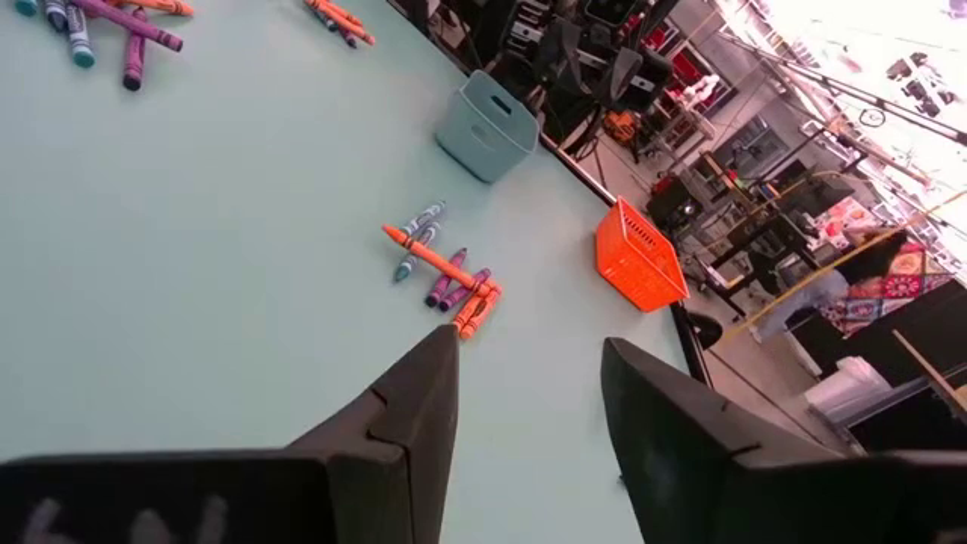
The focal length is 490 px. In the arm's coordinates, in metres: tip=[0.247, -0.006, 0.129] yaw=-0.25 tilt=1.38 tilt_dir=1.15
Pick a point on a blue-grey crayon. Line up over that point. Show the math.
Blue-grey crayon: at (428, 233)
Going straight down, the gripper lands: below the image
Gap right in the image ≈ 0.029 m
Gap up in the image ≈ 0.249 m
Image right, in the arm's axes = (cos(yaw), sin(yaw)) = (cos(-0.25), sin(-0.25)) = (0.969, -0.247)
Image up, in the arm's axes = (-sin(yaw), cos(yaw)) = (0.247, 0.969)
Move = gap right × image right + gap up × image up = 0.029 × (0.969, -0.247) + 0.249 × (0.247, 0.969) = (0.090, 0.234) m
Goal = tip + move = (0.247, -0.006) + (0.090, 0.234) = (0.337, 0.228) m
Distance to move = √(0.090² + 0.234²) = 0.251 m
Lined up before moving (within 0.02 m)? 0.251 ≥ 0.02, so no
